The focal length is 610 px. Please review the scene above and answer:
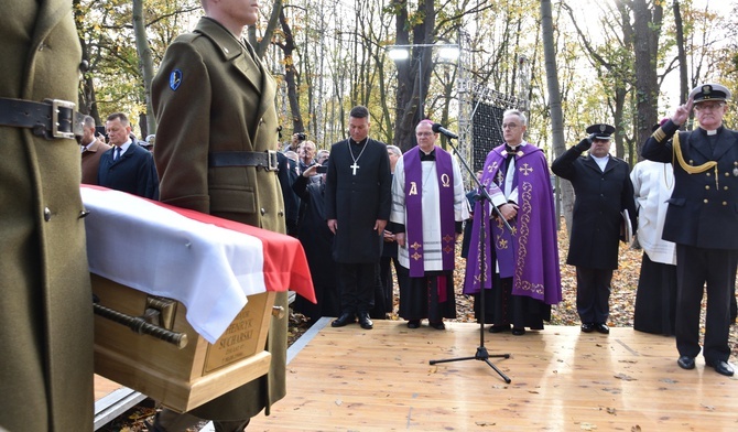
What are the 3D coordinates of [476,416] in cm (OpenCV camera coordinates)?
(69, 129, 396)

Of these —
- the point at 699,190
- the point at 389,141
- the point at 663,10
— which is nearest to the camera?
the point at 699,190

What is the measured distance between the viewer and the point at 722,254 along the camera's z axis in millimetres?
4809

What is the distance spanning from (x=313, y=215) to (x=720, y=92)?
4.27 metres

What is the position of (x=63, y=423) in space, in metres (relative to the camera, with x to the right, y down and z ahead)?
(-0.79, 0.54, 1.59)

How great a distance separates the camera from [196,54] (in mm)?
2324

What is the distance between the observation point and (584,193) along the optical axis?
6.27m

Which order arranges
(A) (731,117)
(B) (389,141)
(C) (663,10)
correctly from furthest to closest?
(A) (731,117) → (B) (389,141) → (C) (663,10)

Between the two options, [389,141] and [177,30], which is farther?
[389,141]

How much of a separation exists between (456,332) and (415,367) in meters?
1.31

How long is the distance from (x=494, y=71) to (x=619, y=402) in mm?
24905

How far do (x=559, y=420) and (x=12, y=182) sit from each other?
346cm

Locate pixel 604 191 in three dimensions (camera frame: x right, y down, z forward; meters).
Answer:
(2.37, -0.25, 6.18)

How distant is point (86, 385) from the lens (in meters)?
1.69

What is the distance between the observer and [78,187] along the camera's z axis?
5.55ft

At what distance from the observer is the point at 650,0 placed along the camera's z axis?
14.8 meters

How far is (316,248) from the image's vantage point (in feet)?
23.5

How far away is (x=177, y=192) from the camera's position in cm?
230

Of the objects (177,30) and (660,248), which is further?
(177,30)

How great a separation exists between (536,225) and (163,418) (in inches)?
176

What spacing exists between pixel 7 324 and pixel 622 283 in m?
11.7

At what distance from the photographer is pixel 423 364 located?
5117mm

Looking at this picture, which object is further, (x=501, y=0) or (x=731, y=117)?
(x=731, y=117)
